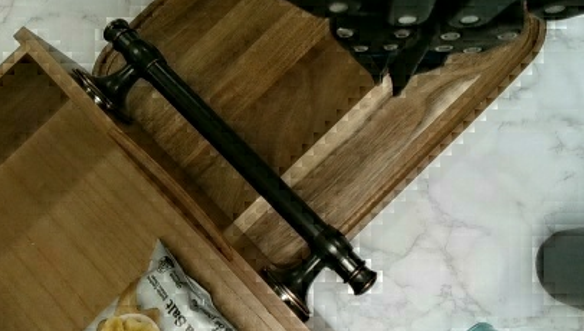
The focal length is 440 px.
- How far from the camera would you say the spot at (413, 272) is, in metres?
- 0.423 metres
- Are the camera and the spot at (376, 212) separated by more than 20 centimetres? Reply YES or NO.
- YES
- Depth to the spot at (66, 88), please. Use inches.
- 13.6 inches
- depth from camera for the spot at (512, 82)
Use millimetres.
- 442 millimetres
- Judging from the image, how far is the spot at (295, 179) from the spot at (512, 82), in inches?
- 9.4 inches
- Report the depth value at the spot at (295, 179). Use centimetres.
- 43.3 centimetres
